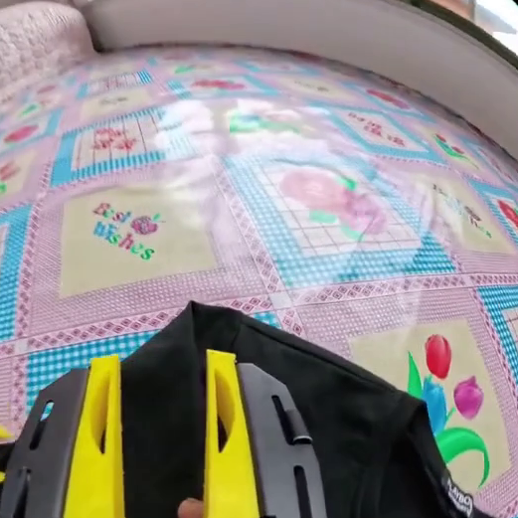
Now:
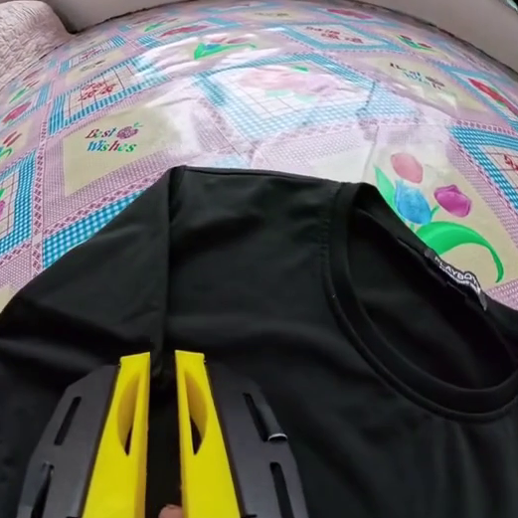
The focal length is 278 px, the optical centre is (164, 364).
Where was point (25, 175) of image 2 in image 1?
[15, 237]
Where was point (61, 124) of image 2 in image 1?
[66, 176]
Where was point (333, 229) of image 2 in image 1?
[357, 458]
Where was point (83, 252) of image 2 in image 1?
hidden
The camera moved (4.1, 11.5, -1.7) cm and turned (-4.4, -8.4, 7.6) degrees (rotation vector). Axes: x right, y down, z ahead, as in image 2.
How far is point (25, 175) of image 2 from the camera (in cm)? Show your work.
In image 1: (15, 237)
Lens distortion: too large to triangulate
Depth by eye ≈ 31.0 cm
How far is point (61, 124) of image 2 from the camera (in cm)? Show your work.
In image 1: (66, 176)
Lens distortion: too large to triangulate
Depth by eye ≈ 33.0 cm
